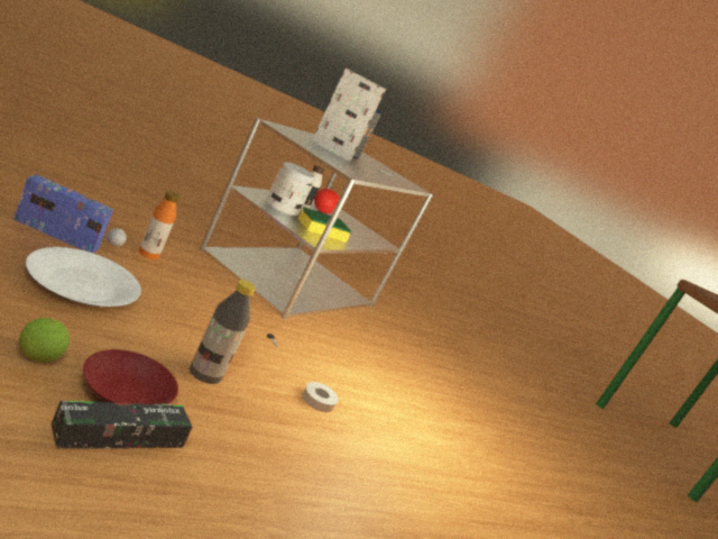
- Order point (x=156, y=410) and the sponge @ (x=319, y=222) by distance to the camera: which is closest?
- The closer one is point (x=156, y=410).
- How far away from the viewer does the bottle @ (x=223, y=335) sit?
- Around 106.6 cm.
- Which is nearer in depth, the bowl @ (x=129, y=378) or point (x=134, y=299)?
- It looks like the bowl @ (x=129, y=378) is nearer.
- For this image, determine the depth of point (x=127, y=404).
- The depth is 88.7 cm.
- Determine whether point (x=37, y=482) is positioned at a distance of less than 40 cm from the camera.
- no
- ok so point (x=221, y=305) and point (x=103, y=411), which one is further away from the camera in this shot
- It would be point (x=221, y=305).
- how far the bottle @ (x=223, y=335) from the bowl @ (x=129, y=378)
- About 16.2 cm.
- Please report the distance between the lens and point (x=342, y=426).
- Depth: 117.9 cm.
